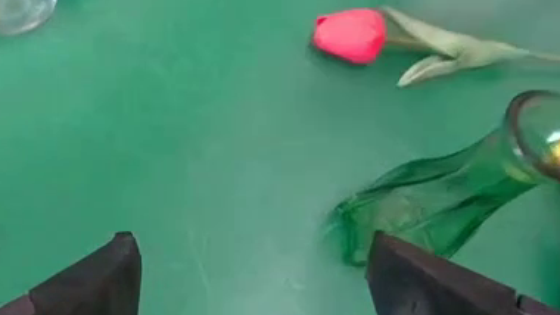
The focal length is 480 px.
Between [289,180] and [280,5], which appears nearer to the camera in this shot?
[289,180]

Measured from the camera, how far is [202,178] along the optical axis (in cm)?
27.4

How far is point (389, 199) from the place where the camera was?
0.803 ft

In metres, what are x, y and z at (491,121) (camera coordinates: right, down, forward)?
(0.142, -0.024, 0.347)

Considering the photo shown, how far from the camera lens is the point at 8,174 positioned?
0.802 feet

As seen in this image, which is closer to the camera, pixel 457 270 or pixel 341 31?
pixel 457 270

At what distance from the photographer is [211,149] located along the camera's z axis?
28.3 cm

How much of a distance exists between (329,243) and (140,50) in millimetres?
167

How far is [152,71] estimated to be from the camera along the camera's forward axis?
0.295m

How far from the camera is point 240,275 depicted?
25.7 cm

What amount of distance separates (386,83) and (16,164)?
24.1 centimetres

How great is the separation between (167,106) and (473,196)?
174mm

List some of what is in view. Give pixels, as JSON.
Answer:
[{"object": "small green glass vase", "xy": [463, 189]}]

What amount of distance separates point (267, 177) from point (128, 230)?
8.6 cm

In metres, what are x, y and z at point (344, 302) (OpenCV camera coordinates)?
(0.034, 0.080, 0.266)

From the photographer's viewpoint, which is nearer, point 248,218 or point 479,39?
point 248,218

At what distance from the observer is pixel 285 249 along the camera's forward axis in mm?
270

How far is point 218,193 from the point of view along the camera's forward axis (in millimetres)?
273
